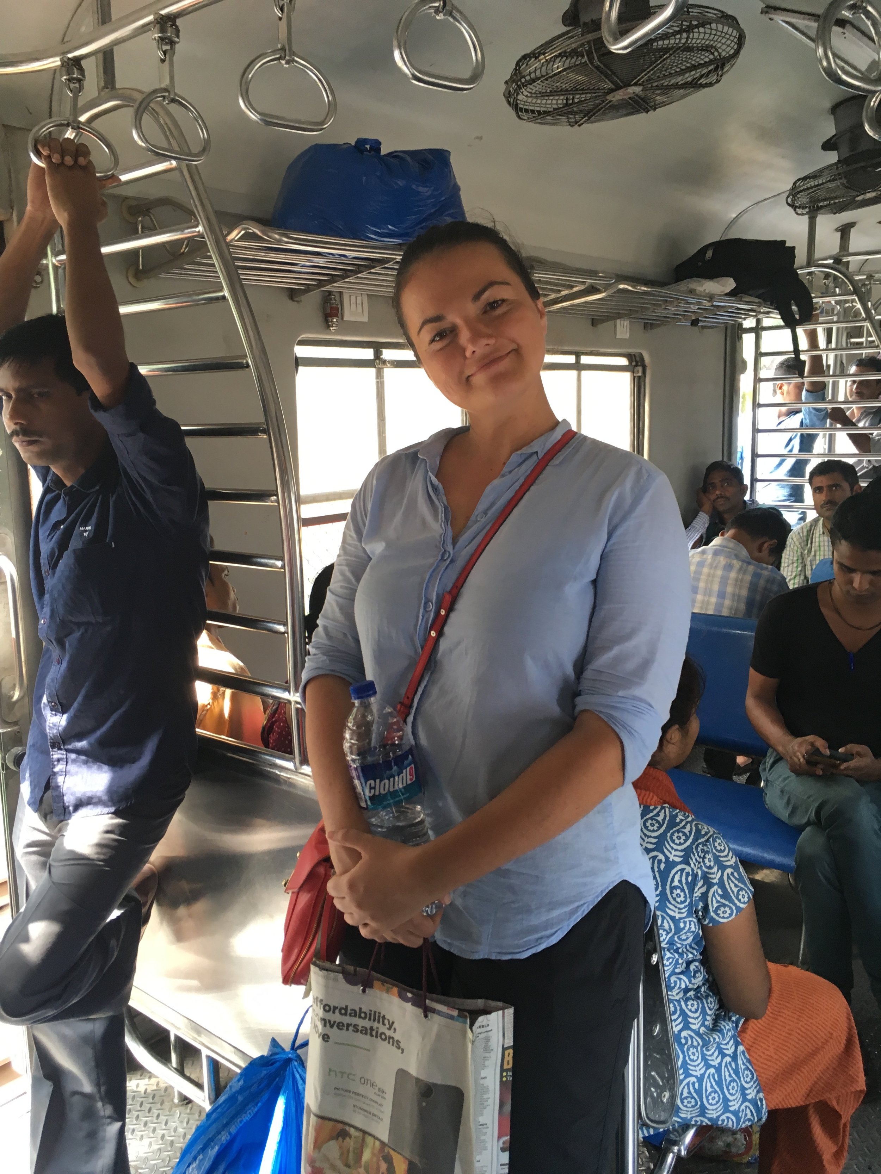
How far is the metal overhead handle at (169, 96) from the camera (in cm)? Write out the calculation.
Endpoints: (155, 18), (196, 163)
Actual size ≈ 25.2 cm
Size in pixels = √((196 - 155)² + (163 - 18)²) = 151 px
Focal length ≈ 840 px
Depth = focal length × actual size / size in pixels = 840 × 25.2 / 151 = 140.2 cm
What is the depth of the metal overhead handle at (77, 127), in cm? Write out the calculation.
Endpoints: (64, 57), (108, 178)
Actual size ≈ 23.4 cm
Size in pixels = √((108 - 64)² + (178 - 57)²) = 129 px
Depth = focal length × actual size / size in pixels = 840 × 23.4 / 129 = 152.4 cm
